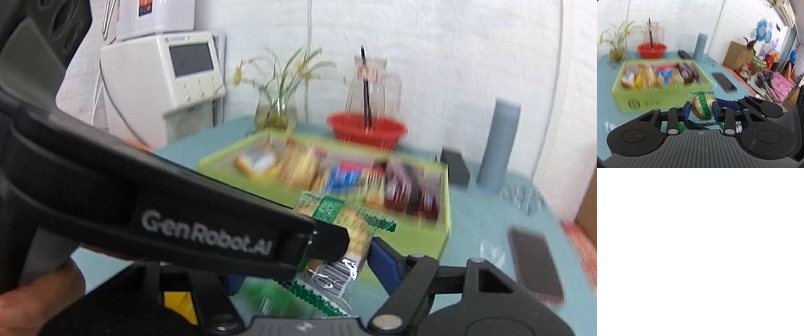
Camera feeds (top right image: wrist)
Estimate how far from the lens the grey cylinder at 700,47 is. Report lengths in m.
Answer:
Approximately 0.584 m
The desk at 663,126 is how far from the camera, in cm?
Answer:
Approximately 22.0 cm
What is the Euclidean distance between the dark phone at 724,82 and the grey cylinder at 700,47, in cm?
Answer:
Approximately 26.6 cm
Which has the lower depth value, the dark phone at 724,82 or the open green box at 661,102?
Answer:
The open green box
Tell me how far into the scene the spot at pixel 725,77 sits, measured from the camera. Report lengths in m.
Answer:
Approximately 0.528 m
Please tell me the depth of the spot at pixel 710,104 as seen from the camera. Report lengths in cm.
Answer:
Approximately 14.1 cm
